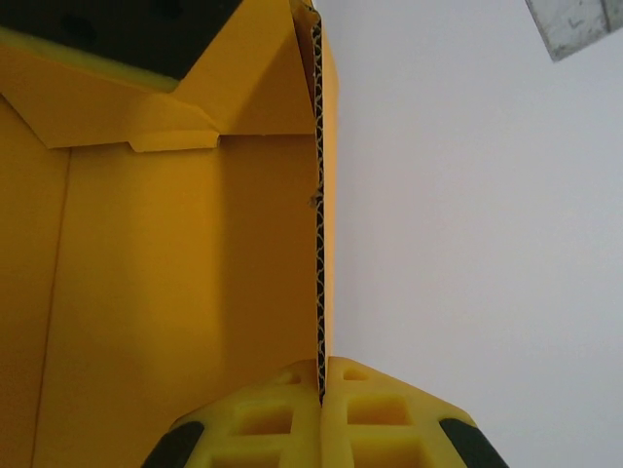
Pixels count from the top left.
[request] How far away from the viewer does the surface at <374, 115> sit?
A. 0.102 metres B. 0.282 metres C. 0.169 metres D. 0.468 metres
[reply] D
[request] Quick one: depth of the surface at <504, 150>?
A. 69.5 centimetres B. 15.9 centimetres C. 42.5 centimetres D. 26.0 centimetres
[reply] C
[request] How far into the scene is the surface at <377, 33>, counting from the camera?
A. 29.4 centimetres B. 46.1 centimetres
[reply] B
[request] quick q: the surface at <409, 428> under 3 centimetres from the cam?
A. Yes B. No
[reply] B
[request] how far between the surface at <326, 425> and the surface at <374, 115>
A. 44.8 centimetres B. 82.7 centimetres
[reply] A
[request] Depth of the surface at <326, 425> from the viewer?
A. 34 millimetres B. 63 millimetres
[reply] B
